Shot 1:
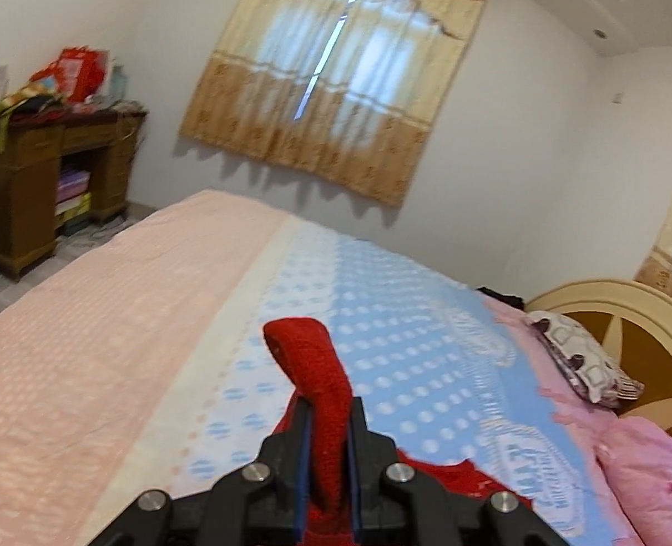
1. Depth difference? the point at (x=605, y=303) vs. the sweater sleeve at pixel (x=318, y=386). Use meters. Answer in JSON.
{"estimate_m": 1.18}
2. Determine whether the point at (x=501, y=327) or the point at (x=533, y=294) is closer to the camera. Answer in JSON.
{"estimate": "point at (x=501, y=327)"}
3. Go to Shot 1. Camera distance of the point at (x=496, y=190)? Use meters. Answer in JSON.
{"estimate_m": 2.08}
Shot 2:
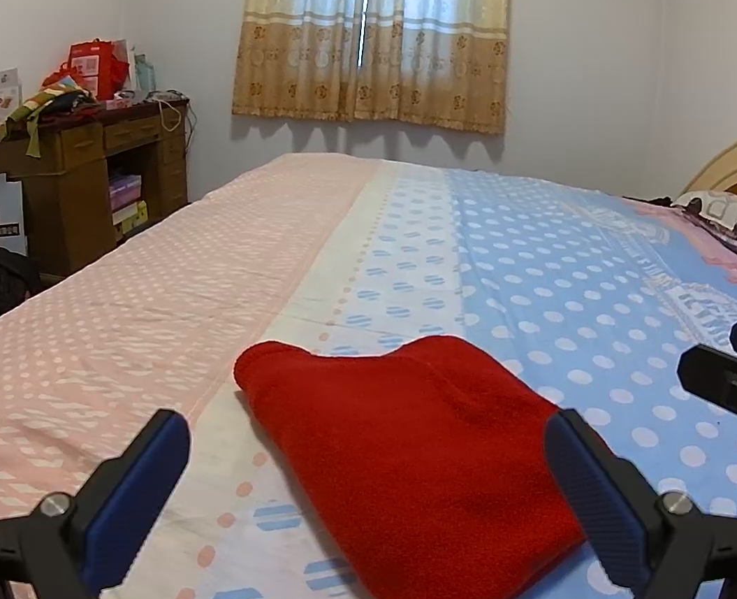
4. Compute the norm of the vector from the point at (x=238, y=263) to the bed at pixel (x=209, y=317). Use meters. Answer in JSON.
{"estimate_m": 0.15}
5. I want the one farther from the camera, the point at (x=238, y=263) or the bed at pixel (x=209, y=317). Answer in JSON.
{"estimate": "point at (x=238, y=263)"}
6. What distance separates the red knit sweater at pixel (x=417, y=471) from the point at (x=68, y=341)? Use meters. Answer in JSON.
{"estimate_m": 0.39}
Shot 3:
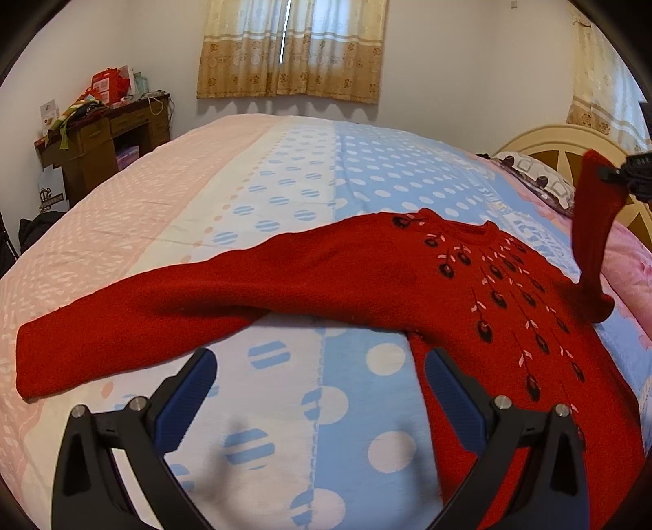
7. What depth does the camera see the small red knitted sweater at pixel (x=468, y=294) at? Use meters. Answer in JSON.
{"estimate_m": 0.24}
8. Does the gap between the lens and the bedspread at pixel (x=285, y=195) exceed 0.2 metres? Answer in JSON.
{"estimate": true}
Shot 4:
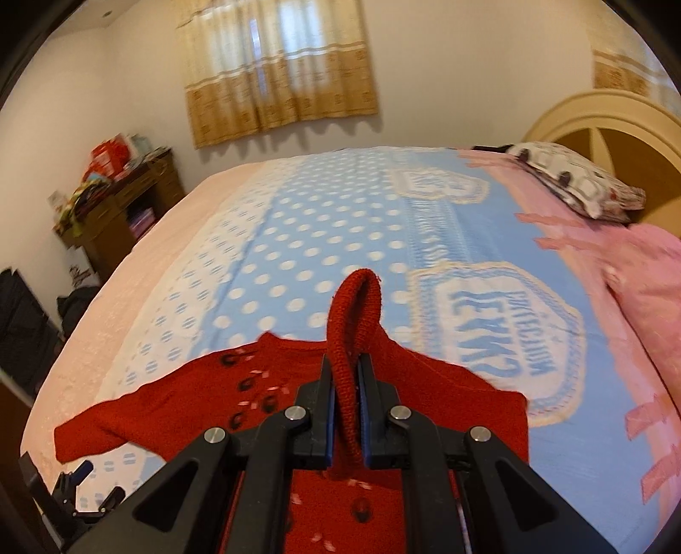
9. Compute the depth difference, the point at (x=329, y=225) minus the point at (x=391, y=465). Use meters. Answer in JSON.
{"estimate_m": 0.55}
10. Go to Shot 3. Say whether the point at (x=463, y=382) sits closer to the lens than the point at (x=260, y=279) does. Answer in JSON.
{"estimate": true}
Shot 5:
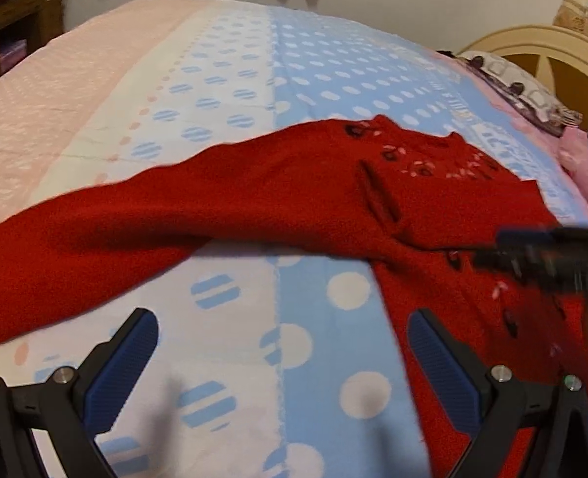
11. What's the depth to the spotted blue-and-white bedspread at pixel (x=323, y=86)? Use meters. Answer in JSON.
{"estimate_m": 0.44}
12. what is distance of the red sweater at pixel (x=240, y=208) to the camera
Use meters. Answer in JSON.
{"estimate_m": 0.21}
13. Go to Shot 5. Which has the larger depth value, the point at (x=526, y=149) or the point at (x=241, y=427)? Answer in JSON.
{"estimate": "point at (x=526, y=149)"}
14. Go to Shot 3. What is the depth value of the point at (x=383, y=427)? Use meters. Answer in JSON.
{"estimate_m": 0.14}
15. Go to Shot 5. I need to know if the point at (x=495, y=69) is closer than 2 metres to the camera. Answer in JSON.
{"estimate": true}
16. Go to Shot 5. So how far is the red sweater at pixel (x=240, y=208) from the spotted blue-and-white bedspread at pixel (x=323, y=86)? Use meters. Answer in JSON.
{"estimate_m": 0.33}
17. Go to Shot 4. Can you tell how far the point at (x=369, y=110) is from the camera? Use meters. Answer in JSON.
{"estimate_m": 1.52}
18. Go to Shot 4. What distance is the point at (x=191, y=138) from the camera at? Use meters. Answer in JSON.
{"estimate_m": 1.68}
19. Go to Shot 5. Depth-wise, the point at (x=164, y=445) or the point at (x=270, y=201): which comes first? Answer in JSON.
{"estimate": "point at (x=164, y=445)"}
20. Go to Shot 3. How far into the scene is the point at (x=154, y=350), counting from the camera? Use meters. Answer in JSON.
{"estimate_m": 0.15}
